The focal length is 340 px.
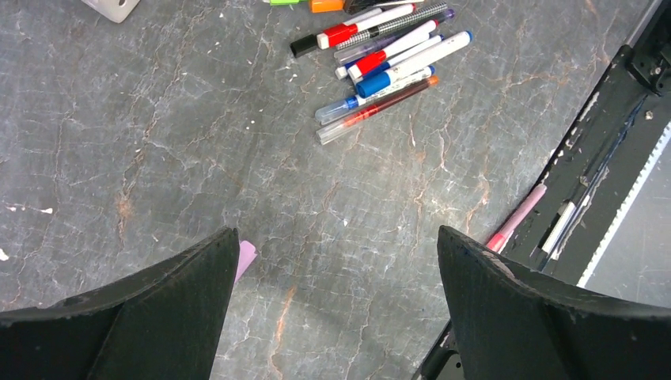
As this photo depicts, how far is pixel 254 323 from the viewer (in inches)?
12.76

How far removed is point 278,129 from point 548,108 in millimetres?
316

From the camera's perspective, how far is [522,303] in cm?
7.8

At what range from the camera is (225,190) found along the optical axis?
0.32 meters

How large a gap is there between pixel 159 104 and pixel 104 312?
0.28 metres

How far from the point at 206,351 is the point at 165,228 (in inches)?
8.72

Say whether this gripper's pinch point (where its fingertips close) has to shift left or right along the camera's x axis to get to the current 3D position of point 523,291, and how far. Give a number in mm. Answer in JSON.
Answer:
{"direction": "right", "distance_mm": 45}

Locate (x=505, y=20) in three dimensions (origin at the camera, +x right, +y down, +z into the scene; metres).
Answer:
(0.186, -0.192, 0.384)

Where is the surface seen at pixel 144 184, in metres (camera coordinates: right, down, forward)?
(-0.173, -0.005, 0.299)

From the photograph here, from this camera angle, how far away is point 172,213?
30.5 cm

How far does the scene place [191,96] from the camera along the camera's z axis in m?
0.31

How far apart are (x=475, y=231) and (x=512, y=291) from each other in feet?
1.03

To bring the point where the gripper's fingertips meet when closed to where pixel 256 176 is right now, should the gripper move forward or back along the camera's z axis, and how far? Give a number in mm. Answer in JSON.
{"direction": "forward", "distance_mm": 173}

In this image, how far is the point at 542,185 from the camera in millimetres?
391

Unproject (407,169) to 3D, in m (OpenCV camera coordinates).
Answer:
(0.069, -0.022, 0.358)

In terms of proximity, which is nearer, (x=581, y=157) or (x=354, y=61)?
(x=354, y=61)

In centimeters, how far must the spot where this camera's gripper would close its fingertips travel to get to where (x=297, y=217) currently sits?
18.7

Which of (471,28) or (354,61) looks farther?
(471,28)

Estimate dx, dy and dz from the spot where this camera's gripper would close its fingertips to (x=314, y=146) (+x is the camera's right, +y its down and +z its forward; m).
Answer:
(-0.024, -0.062, 0.185)

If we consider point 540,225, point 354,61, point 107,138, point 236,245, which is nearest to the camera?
point 236,245

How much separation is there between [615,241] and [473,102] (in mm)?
259

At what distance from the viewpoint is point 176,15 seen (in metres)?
0.30

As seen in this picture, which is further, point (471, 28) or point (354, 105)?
point (471, 28)

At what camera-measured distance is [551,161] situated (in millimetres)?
403

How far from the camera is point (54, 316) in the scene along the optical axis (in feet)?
0.19

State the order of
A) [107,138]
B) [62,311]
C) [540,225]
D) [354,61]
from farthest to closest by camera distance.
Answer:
[540,225] > [354,61] > [107,138] > [62,311]

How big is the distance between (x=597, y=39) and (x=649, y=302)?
34.1 centimetres
